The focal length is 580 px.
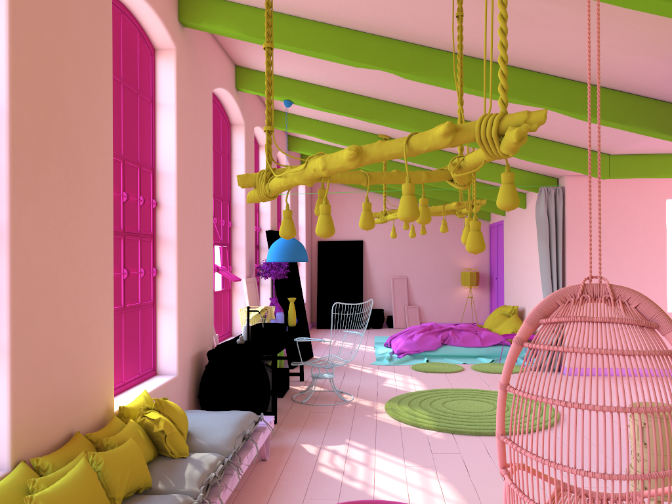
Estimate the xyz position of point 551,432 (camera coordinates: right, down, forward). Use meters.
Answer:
(2.12, 1.71, 5.73)

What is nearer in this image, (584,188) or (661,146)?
(661,146)

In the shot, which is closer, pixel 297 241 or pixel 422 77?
pixel 422 77

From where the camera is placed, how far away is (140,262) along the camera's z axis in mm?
4826

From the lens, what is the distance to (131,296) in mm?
4672

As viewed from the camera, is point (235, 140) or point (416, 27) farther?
point (235, 140)

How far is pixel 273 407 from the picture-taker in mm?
6093

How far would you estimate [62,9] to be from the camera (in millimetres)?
3287

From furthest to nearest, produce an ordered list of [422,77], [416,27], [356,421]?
[356,421]
[422,77]
[416,27]

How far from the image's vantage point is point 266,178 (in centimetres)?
353

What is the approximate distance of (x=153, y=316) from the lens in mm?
5105

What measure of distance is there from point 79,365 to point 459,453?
3.29 meters

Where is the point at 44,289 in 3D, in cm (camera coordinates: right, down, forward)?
(-155, 16, 309)

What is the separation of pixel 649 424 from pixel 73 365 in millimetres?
3346

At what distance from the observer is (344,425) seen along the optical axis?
602cm

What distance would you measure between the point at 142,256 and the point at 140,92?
137cm

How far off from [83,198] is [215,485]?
194 centimetres

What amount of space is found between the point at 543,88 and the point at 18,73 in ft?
12.9

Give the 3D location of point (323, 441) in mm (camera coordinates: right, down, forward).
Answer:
(-121, 1728, 5507)

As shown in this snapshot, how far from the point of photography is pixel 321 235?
2958 mm

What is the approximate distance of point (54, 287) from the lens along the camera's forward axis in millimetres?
3192

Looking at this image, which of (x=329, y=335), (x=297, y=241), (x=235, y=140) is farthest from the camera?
(x=329, y=335)

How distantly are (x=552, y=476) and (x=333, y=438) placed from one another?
78.7 inches
